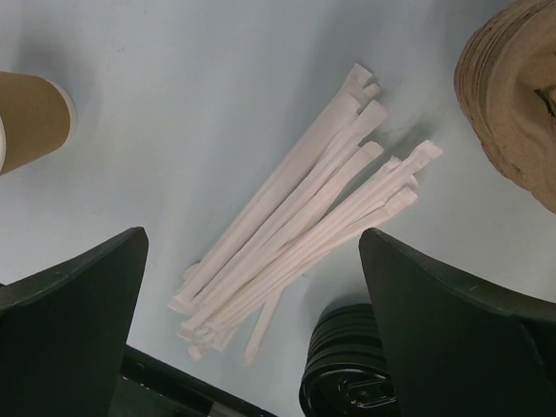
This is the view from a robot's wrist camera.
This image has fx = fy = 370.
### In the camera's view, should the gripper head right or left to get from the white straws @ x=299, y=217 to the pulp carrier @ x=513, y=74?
Right

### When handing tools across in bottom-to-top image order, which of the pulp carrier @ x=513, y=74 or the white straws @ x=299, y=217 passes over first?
The white straws

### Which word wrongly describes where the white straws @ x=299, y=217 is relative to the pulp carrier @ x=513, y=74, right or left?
Right

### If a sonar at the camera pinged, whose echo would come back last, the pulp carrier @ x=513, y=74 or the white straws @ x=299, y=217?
The white straws

